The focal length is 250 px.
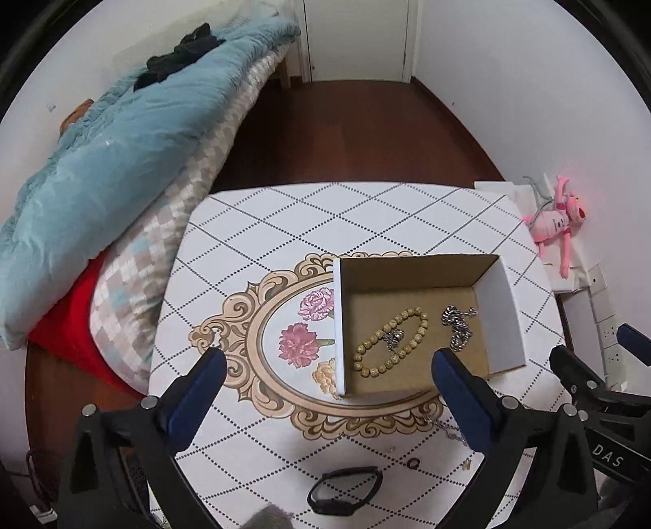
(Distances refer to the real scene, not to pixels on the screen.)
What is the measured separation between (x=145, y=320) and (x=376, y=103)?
1.77 m

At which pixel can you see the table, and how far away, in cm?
(365, 219), 33.0 cm

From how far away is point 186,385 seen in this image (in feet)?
0.24

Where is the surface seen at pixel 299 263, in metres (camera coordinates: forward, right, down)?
(0.304, -0.035, -0.016)

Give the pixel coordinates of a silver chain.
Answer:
(458, 327)

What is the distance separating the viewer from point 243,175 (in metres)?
1.05

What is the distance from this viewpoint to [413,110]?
1.35 meters

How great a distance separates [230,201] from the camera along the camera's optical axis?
14.26 inches

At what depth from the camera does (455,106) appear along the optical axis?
1132 millimetres

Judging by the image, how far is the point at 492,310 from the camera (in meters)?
0.23

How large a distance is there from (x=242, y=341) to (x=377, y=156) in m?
1.10

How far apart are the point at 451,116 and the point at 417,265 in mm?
1576

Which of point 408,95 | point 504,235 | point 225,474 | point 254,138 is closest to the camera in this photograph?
point 225,474

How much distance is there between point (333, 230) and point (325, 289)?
85 mm

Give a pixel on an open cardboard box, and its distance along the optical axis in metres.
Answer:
(501, 309), 0.214 metres

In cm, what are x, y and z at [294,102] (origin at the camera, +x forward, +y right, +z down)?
(142.5, -23.2, -121.2)

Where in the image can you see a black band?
(346, 490)

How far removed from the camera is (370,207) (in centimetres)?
34.1

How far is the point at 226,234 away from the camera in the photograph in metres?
0.33

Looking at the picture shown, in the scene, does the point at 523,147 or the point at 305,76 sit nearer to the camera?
the point at 523,147

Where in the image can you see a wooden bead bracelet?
(389, 342)

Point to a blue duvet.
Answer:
(102, 162)

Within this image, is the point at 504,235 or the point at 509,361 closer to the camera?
the point at 509,361
